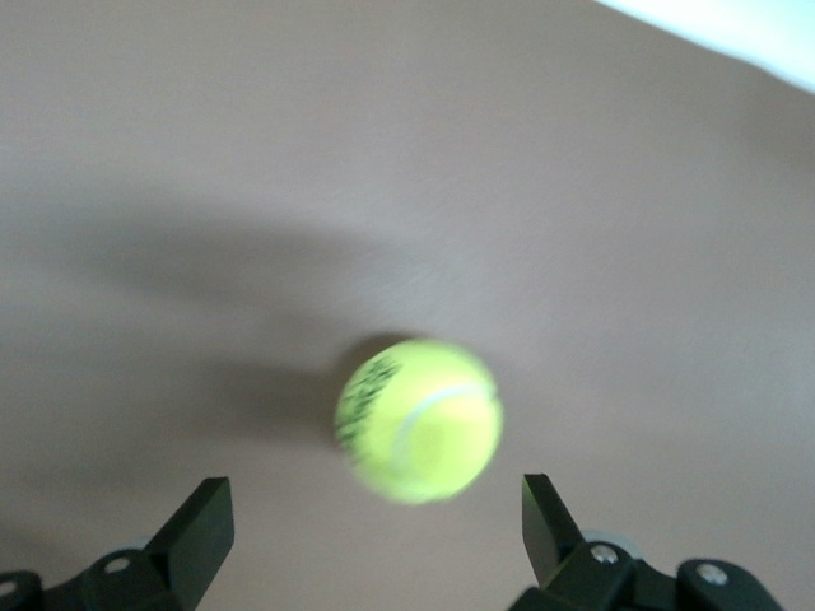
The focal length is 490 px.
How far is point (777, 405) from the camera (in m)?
0.30
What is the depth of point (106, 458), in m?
0.23
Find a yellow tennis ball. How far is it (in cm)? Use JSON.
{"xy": [420, 419], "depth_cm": 18.4}
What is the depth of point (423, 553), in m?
0.26
